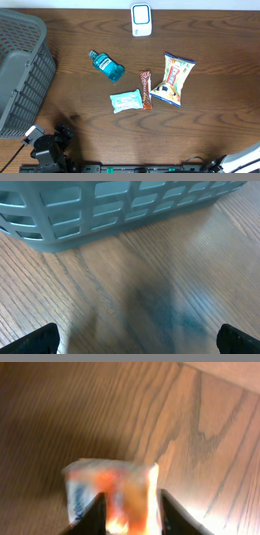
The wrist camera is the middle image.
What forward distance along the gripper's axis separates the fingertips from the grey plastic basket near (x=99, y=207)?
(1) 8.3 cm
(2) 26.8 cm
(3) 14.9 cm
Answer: 1
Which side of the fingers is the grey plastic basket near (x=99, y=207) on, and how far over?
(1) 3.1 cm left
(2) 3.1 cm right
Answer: 1
